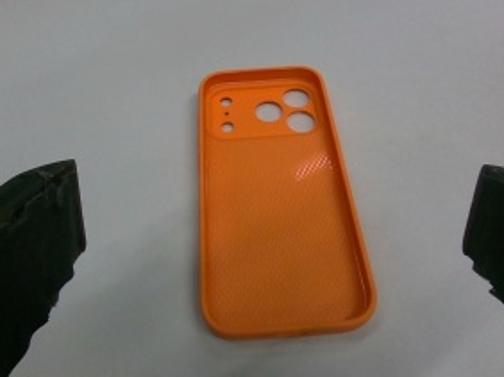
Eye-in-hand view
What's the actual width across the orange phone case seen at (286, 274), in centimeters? 7.6 cm
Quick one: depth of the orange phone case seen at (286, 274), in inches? 7.0 in
